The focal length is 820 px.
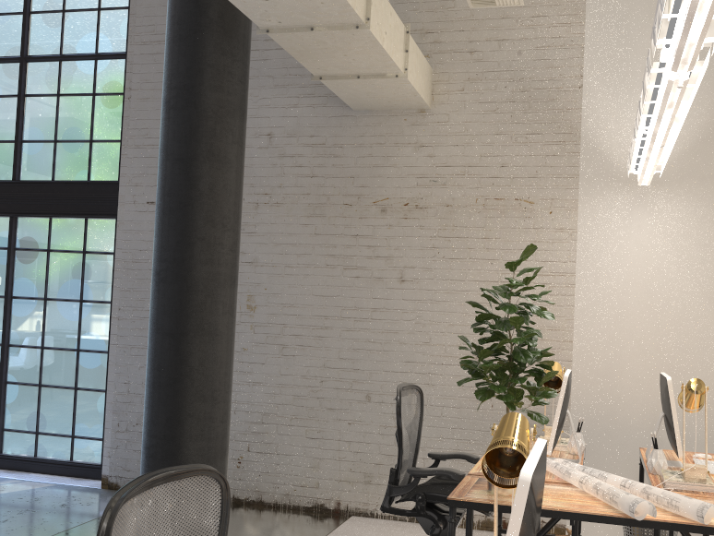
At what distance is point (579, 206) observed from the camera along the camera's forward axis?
565 cm

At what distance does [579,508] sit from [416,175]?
3.25m

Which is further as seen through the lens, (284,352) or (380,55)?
(284,352)

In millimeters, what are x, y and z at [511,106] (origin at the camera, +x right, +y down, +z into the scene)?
(1105, -1153, 5832)

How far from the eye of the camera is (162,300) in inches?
194

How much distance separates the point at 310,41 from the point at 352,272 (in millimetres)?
1960

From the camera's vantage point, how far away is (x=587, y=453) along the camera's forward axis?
5.52 m

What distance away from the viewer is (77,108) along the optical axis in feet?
23.7

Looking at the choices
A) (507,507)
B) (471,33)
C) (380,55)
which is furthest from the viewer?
(471,33)

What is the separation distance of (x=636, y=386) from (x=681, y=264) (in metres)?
0.88

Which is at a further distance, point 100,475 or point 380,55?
point 100,475

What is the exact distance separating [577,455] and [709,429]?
1.34m

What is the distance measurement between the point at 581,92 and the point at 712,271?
152 centimetres

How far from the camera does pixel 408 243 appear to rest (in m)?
5.98

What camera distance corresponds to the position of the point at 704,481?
3693 mm

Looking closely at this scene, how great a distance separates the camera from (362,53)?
15.7ft

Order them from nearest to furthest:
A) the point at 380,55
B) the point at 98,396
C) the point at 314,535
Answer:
the point at 380,55 < the point at 314,535 < the point at 98,396

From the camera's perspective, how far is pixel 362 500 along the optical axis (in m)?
5.95

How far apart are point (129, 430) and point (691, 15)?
5.40 meters

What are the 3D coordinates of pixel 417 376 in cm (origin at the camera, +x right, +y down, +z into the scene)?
(44, 79, 590)

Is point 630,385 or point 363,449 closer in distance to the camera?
point 630,385

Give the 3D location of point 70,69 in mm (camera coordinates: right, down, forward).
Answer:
(-2504, -1734, 7280)

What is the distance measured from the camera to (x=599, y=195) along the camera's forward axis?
18.4 ft
